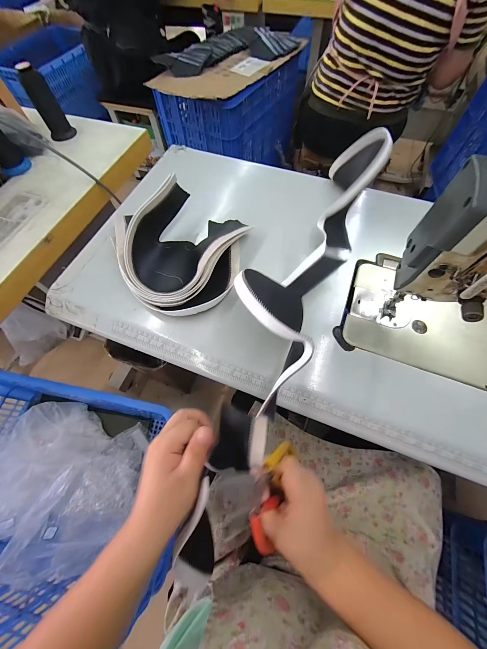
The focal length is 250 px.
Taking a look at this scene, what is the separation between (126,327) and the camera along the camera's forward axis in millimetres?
426

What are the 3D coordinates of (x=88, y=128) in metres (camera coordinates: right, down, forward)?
(-0.383, -0.484, 0.612)

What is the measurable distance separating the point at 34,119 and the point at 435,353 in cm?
102.7

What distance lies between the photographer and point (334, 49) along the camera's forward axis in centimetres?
80.8

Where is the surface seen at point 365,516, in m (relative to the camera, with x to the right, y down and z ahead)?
(0.216, 0.341, 0.437)

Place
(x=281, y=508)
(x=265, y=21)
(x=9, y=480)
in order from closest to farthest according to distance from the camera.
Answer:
(x=281, y=508)
(x=9, y=480)
(x=265, y=21)

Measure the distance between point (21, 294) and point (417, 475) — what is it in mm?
795

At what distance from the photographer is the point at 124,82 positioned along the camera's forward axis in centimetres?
125.7

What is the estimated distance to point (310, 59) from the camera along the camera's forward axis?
4.228 feet

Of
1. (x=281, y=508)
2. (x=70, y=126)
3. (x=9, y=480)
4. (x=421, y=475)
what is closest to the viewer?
(x=281, y=508)

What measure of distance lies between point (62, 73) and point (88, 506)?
6.846 ft

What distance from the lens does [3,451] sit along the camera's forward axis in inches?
26.56

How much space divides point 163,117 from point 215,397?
125.6 centimetres

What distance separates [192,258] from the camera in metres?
0.450

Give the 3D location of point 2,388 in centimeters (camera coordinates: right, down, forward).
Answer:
(-67.6, 18.0, 69.4)

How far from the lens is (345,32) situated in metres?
0.766

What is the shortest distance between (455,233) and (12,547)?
3.189ft

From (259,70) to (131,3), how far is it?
0.717 meters

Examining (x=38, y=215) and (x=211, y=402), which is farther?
(x=211, y=402)

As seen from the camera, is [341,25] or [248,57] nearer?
[341,25]

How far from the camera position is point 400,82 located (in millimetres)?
804

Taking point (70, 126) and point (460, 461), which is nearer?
point (460, 461)

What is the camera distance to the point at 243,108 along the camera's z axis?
3.202 feet
